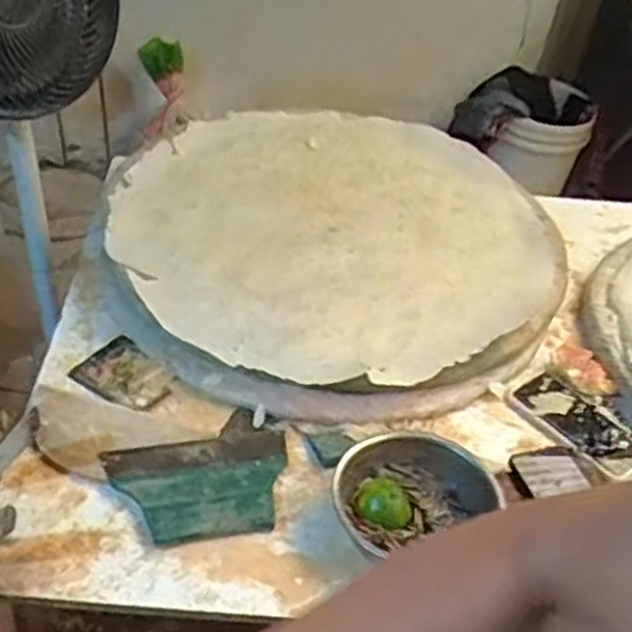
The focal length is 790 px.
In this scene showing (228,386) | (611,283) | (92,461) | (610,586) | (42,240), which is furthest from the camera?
(42,240)

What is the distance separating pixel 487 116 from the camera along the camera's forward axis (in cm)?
228.1

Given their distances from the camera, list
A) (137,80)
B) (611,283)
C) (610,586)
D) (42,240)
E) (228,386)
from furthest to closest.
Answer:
(137,80)
(42,240)
(611,283)
(228,386)
(610,586)

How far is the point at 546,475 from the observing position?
850mm

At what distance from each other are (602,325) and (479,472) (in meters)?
0.335

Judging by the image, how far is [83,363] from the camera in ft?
3.077

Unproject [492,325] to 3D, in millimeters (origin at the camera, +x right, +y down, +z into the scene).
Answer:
(220, 12, 991)

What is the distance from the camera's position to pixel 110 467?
0.807 meters

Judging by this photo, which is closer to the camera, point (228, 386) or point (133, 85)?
point (228, 386)

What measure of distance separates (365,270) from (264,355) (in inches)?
8.35

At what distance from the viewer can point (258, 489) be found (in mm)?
805

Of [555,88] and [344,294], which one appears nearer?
[344,294]

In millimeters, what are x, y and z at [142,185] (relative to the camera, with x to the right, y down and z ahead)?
(-252, -189, 1145)

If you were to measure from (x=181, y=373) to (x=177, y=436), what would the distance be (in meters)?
0.096

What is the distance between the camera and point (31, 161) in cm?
121.7

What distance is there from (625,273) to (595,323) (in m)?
0.101

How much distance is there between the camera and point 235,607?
0.712 metres

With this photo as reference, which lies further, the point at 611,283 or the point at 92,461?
the point at 611,283

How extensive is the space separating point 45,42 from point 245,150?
0.338m

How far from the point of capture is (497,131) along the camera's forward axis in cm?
230.5

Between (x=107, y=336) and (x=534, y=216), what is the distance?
0.644m

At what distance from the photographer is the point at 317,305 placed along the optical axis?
0.963m

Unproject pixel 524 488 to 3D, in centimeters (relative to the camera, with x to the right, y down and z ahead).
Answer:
(22.3, 18.5, 84.0)
